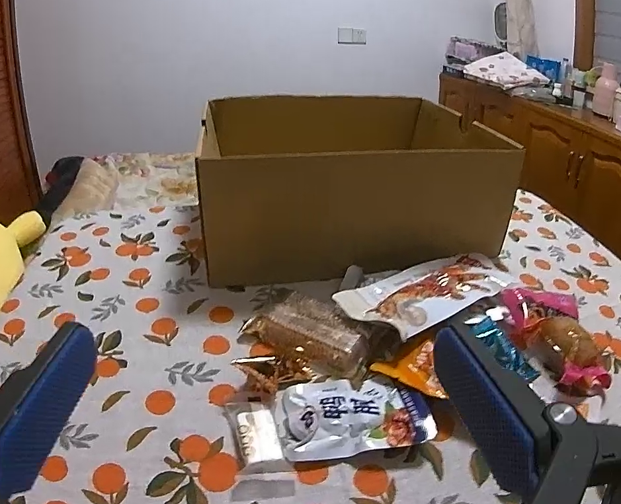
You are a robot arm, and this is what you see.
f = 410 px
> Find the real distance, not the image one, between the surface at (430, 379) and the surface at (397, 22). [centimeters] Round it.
roughly 228 centimeters
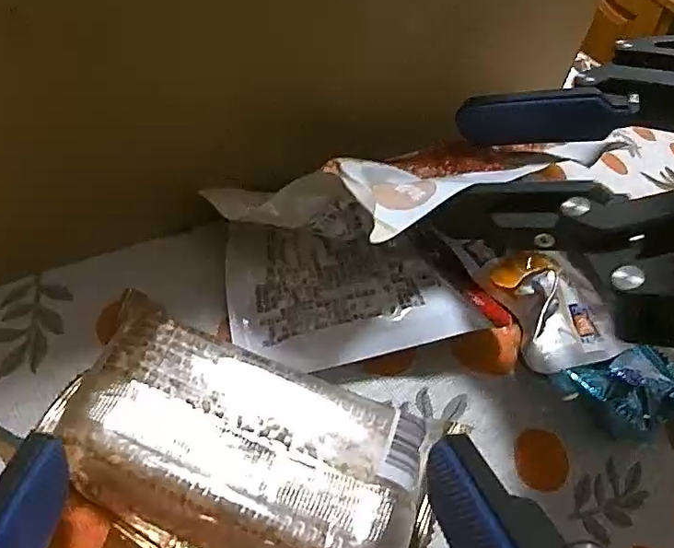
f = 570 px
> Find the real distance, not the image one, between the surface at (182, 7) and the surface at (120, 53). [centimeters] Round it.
roughly 2 centimeters
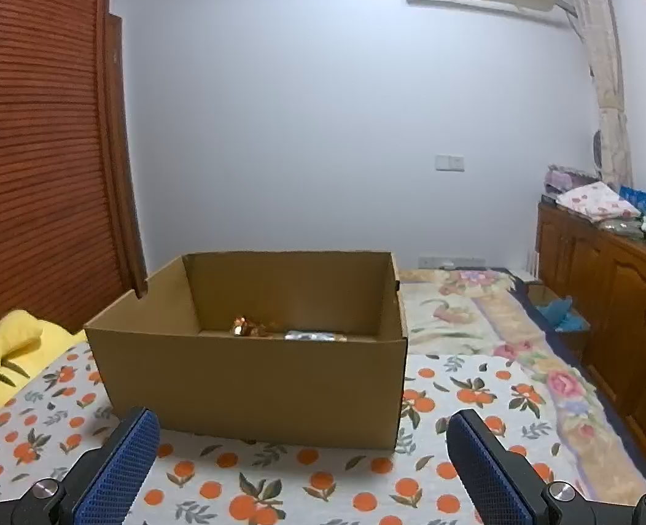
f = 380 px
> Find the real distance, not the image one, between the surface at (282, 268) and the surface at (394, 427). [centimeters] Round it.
roughly 28 centimeters
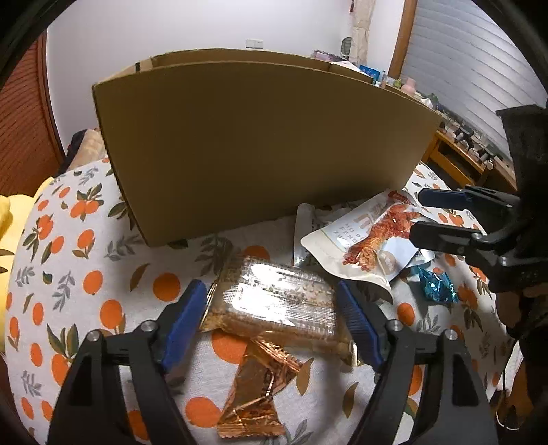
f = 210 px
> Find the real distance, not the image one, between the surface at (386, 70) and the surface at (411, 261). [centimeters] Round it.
roughly 206 centimeters
